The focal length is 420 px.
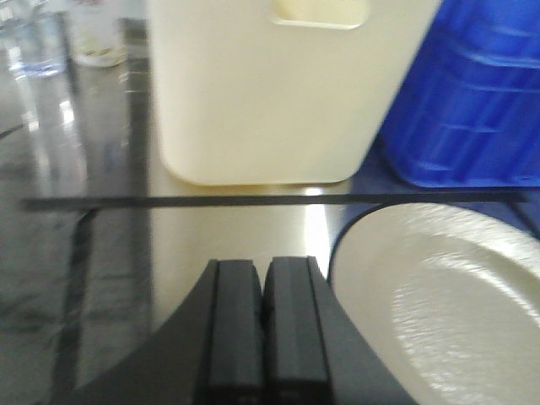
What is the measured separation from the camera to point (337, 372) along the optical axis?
2.78 inches

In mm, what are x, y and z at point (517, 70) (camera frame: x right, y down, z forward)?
(240, -107, 390)

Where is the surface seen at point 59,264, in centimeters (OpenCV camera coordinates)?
(-16.5, 6.5, 34.4)

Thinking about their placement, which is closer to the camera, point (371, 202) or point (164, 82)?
point (164, 82)

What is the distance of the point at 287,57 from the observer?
12.75 inches

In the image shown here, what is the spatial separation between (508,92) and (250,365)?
0.43m

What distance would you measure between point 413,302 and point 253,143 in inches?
7.33

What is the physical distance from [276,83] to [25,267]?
25.0 cm

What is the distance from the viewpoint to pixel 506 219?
1.568 feet

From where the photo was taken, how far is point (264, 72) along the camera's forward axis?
0.33 meters

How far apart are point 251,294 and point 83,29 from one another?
564 mm

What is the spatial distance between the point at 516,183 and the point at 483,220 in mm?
216

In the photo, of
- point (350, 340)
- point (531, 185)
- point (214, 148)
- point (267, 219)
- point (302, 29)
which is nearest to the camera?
point (350, 340)

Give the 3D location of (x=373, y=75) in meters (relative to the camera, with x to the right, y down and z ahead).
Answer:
(0.097, -0.094, 0.356)

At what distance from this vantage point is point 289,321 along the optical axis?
0.280 ft

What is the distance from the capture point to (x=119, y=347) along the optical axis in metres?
0.30

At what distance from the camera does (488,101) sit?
41.4 centimetres

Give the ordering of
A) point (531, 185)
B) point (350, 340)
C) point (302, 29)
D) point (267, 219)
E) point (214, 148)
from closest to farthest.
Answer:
point (350, 340), point (302, 29), point (214, 148), point (267, 219), point (531, 185)

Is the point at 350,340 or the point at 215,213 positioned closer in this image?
the point at 350,340

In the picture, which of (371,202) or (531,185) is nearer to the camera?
(371,202)

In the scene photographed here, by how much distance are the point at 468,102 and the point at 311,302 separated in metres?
0.39

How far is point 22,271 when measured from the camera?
1.090ft

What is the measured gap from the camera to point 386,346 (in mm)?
285
